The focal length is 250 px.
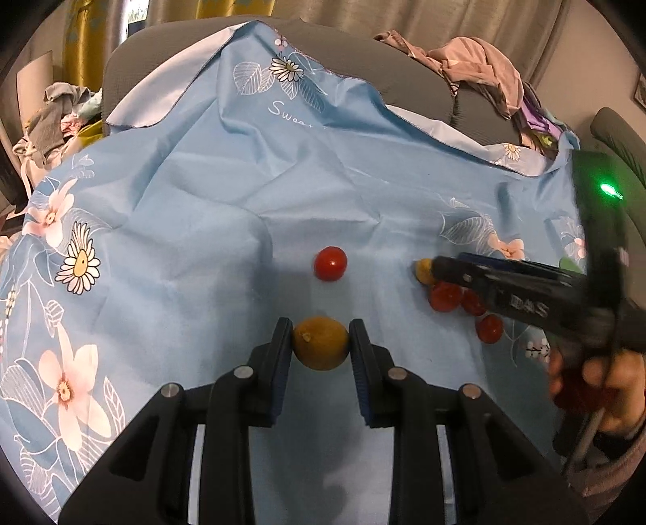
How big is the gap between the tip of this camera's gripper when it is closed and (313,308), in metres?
0.056

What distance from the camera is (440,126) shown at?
17.25 inches

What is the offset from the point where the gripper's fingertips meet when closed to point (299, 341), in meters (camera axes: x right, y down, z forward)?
(-0.011, 0.000, -0.024)

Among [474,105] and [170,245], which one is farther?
[474,105]

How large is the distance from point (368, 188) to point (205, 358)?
245 mm

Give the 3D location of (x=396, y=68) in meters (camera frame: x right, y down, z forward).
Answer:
(0.149, -0.402, 0.374)

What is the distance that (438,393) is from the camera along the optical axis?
70mm

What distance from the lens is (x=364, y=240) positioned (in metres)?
0.224

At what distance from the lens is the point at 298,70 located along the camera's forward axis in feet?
0.998

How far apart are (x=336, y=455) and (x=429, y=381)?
9.3 cm

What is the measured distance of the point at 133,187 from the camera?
0.191 meters

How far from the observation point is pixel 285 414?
13.3 centimetres

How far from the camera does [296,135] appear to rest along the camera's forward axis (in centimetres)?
32.2

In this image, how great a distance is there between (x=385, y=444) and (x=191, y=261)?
0.600 ft

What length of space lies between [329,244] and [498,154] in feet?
1.793

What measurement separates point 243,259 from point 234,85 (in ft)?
1.037

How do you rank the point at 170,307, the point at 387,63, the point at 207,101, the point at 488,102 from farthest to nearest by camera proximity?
the point at 488,102
the point at 387,63
the point at 207,101
the point at 170,307

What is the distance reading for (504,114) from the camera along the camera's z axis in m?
0.436

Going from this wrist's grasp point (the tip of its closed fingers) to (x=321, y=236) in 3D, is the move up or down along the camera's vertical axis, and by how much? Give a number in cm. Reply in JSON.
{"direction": "up", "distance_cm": 5.9}

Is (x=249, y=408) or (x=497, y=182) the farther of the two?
(x=497, y=182)

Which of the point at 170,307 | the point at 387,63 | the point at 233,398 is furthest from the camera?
the point at 387,63

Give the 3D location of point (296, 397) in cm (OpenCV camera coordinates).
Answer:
(-1.8, 8.6, 14.3)

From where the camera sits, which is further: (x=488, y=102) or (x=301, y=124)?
(x=488, y=102)

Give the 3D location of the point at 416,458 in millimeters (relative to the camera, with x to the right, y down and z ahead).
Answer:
(22, 47, 43)

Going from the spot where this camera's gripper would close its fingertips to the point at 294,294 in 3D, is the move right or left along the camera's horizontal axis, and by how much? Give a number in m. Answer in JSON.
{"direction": "left", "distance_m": 0.023}

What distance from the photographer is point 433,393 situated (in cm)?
7.0

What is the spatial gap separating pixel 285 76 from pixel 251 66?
62 mm
